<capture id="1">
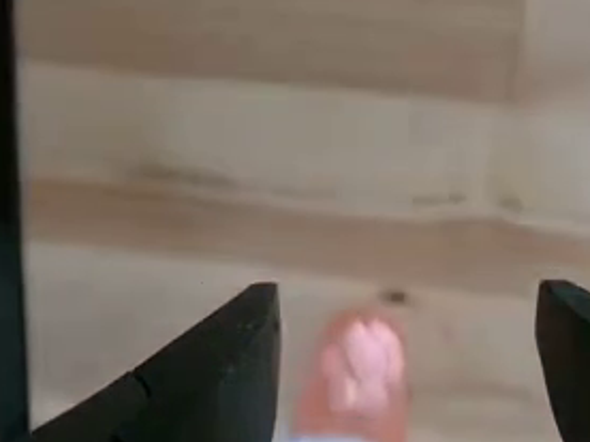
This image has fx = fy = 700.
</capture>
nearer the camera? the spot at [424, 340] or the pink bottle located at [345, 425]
The pink bottle located at [345, 425]
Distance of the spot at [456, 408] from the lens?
Roughly 17.6 cm
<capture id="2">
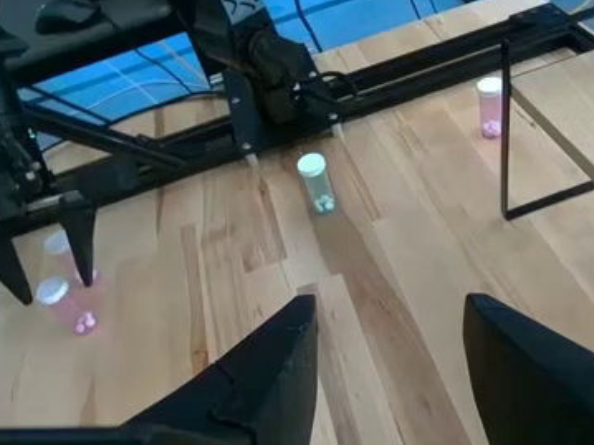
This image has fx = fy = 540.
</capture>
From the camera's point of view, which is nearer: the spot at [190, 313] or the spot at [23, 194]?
The spot at [23, 194]
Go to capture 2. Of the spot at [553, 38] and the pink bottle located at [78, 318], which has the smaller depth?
The pink bottle located at [78, 318]
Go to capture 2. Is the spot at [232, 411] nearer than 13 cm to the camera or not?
Yes
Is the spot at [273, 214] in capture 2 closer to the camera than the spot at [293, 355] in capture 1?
No
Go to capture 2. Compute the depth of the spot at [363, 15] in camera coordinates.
Roughly 261.6 cm
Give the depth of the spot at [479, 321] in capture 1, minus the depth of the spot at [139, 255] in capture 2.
-40.8 cm
